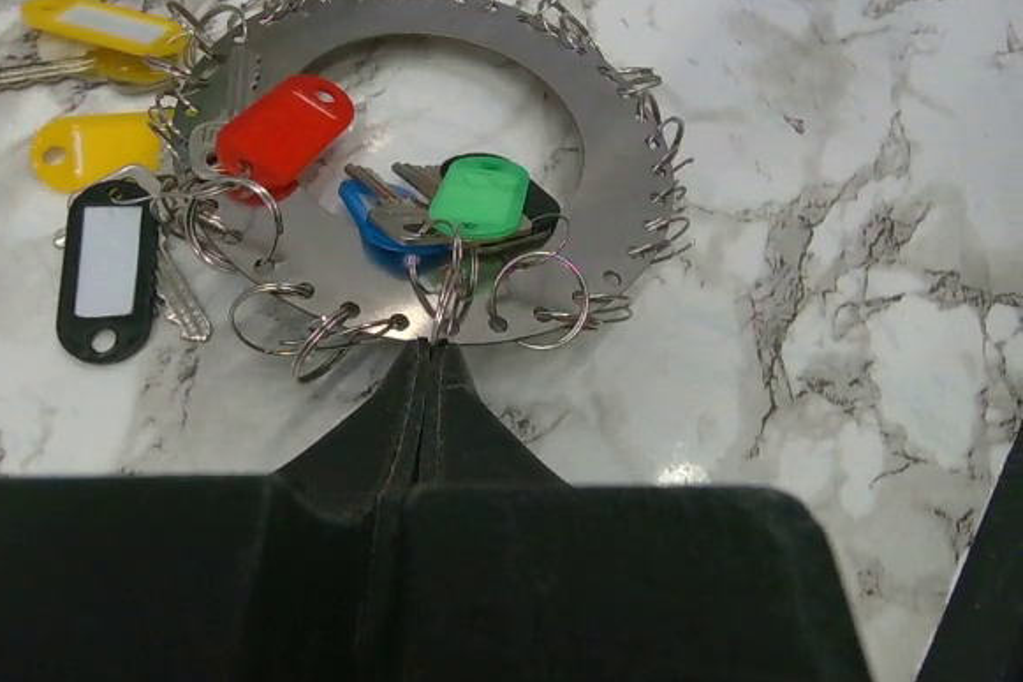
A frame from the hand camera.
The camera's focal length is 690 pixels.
### Tell me if the black-tagged key seen at [110, 272] would slide into a 9.8mm opening without touching the sides.
No.

### What's the green-tagged key seen at [481, 198]'s width (millimetres)?
21mm.

### I need the width of the red key seen at [280, 133]. (Unit: millimetres)
23mm.

